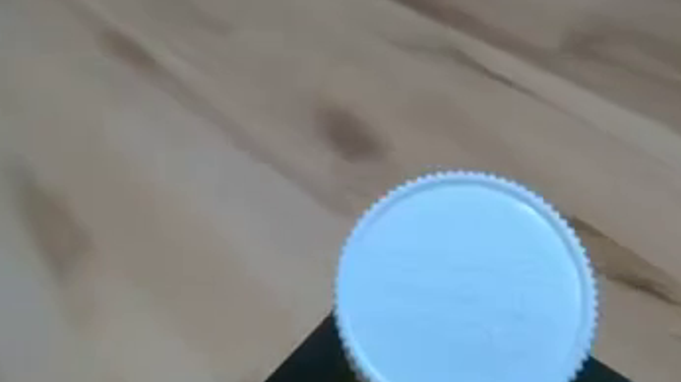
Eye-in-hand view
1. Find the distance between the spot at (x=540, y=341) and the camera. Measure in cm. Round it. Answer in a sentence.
The camera is separated from the spot at (x=540, y=341) by 6 centimeters.
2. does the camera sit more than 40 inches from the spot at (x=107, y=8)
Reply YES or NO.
NO
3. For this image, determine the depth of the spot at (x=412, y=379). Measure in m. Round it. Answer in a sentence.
Looking through the camera, the spot at (x=412, y=379) is about 0.06 meters away.
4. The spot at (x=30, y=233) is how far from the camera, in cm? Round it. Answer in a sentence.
From the viewpoint of this photo, the spot at (x=30, y=233) is 36 centimeters away.
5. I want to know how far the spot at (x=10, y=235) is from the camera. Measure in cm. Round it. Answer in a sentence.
In camera coordinates, the spot at (x=10, y=235) has a depth of 37 centimeters.
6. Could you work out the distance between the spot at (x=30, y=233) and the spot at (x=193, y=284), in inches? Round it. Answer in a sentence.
Between the spot at (x=30, y=233) and the spot at (x=193, y=284), the distance is 5 inches.
